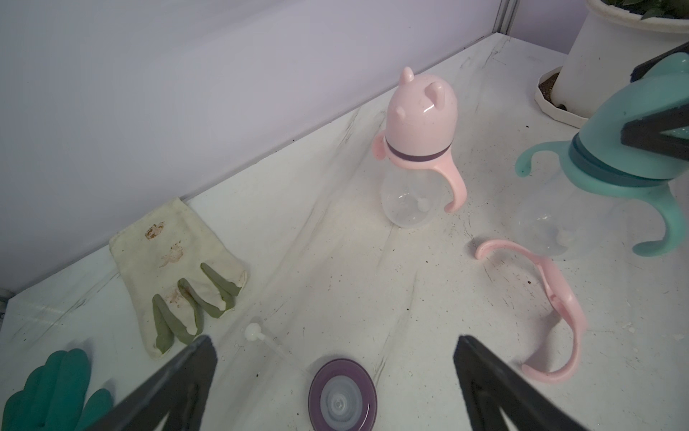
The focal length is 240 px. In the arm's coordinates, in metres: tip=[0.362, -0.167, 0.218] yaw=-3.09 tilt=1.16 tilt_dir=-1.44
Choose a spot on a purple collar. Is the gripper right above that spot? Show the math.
Purple collar: at (342, 395)
Going straight down, the gripper lands at: (370, 392)
Gap right in the picture ~ -0.026 m
Gap up in the picture ~ -0.004 m
Picture right, in the arm's axes = (cos(yaw), sin(yaw)) = (cos(-3.09), sin(-3.09)) = (-0.999, -0.052)
Picture up, in the arm's axes = (-sin(yaw), cos(yaw)) = (0.052, -0.999)
Move = gap right * picture right + gap up * picture up = -0.026 * (-0.999, -0.052) + (-0.004) * (0.052, -0.999) = (0.026, 0.005) m
Goal = tip + move = (0.362, -0.167) + (0.026, 0.005) = (0.388, -0.162) m
Distance to move = sqrt(0.026**2 + 0.005**2) = 0.026 m
Lined up (within 0.02 m)? 0.026 >= 0.02, so no
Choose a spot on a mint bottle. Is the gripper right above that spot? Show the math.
Mint bottle: at (603, 148)
Going straight down, the gripper lands at: (370, 392)
Gap right in the picture ~ 0.202 m
Gap up in the picture ~ 0.133 m
Picture right, in the arm's axes = (cos(yaw), sin(yaw)) = (cos(-3.09), sin(-3.09)) = (-0.999, -0.052)
Picture up, in the arm's axes = (-sin(yaw), cos(yaw)) = (0.052, -0.999)
Move = gap right * picture right + gap up * picture up = 0.202 * (-0.999, -0.052) + 0.133 * (0.052, -0.999) = (-0.195, -0.143) m
Goal = tip + move = (0.362, -0.167) + (-0.195, -0.143) = (0.167, -0.310) m
Distance to move = sqrt((-0.195)**2 + (-0.143)**2) = 0.242 m
Lined up (within 0.02 m)? 0.242 >= 0.02, so no
